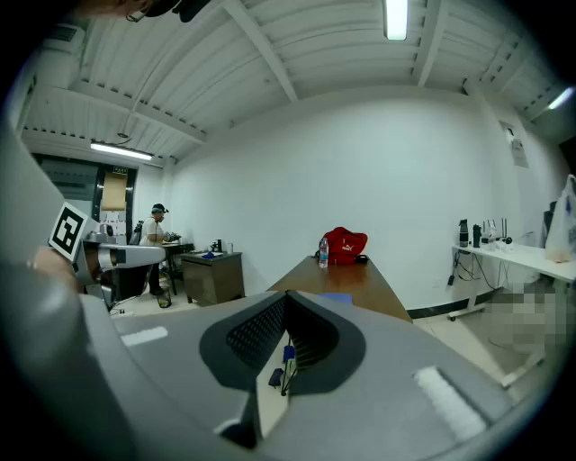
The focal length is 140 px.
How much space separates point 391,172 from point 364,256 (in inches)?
32.48

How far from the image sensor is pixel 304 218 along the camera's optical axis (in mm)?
1370

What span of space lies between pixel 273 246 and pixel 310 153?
1.09m

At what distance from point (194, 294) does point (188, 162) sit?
2.52 metres

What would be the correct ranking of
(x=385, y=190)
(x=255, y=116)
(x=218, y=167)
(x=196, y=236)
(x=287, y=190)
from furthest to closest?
(x=196, y=236) → (x=218, y=167) → (x=255, y=116) → (x=287, y=190) → (x=385, y=190)

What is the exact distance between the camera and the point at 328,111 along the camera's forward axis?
1.24m

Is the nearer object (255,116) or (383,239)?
(383,239)

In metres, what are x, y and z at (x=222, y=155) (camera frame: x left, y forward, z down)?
(1.026, 1.843, -1.139)

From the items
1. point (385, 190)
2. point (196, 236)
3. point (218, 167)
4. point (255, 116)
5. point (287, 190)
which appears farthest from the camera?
point (196, 236)

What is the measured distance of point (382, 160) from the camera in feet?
3.48

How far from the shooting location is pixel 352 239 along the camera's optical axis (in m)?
1.05

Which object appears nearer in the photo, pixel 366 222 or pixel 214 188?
pixel 366 222

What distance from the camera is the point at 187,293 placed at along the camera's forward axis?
61.23 inches

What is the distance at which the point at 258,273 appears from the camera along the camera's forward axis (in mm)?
1584

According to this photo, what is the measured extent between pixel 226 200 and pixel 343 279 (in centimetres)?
174.4

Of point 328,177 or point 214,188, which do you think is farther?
point 214,188

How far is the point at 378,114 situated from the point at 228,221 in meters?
2.22

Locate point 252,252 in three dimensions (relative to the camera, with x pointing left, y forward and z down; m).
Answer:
(0.444, 1.613, 0.292)

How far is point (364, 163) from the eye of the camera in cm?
113.3

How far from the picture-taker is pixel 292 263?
1.42 meters

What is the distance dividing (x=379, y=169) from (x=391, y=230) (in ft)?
1.87

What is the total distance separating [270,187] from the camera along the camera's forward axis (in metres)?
1.52

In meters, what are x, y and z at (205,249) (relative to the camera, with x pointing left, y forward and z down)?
(1.342, 1.983, 0.343)
